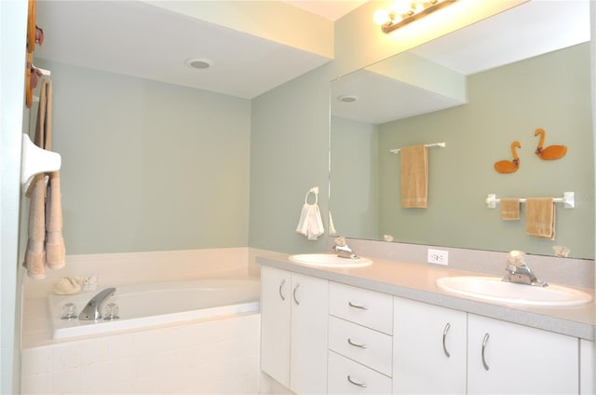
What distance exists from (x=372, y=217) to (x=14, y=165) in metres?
2.01

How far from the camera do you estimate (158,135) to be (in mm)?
3279

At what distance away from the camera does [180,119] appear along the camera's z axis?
3389 mm

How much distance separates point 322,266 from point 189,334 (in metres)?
0.90

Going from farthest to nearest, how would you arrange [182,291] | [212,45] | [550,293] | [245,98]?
[245,98]
[182,291]
[212,45]
[550,293]

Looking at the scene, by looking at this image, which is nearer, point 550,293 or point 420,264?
point 550,293

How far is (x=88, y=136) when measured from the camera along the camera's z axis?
2961 millimetres

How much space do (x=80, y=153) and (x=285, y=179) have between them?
1.60 meters

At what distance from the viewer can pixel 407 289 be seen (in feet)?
4.88

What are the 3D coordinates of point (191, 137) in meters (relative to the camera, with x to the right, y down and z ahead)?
(-0.96, -0.54, 3.44)

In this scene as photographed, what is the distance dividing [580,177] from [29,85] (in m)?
2.06

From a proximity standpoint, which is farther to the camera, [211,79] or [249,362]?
[211,79]

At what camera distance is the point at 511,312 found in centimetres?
116

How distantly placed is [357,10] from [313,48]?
39 centimetres

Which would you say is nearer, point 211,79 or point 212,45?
point 212,45

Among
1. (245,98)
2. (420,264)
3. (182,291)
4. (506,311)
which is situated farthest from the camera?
(245,98)

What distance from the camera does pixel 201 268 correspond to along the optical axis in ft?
11.3

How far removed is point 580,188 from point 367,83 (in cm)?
145

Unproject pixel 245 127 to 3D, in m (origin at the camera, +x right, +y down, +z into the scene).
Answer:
(-0.52, -0.70, 3.79)

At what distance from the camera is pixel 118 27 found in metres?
2.34

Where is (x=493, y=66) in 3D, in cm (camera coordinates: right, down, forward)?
(95, -64, 188)

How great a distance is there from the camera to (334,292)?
1.87 metres

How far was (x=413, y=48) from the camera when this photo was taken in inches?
90.3
